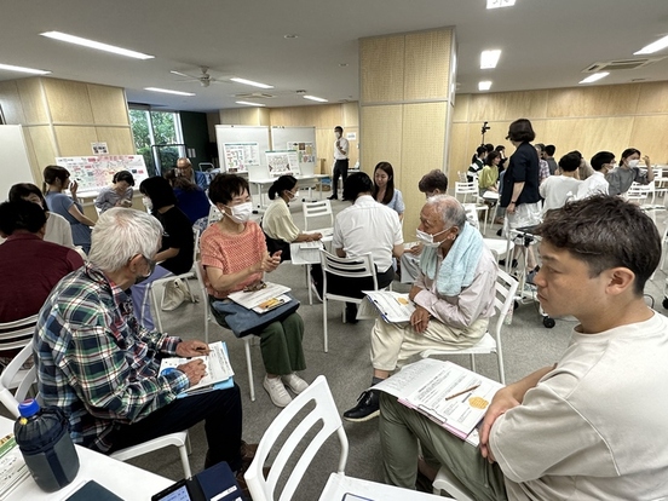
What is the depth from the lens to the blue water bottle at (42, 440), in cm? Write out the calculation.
Edges: (26, 399), (65, 487)
Physical size across the line of sight: about 22.1 cm
Size in the image = sqrt((65 - 26)^2 + (487 - 399)^2) = 96 px
Focal length: about 330 px
Distance = focal length * physical size / size in the image = 330 * 22.1 / 96 = 76.0 cm
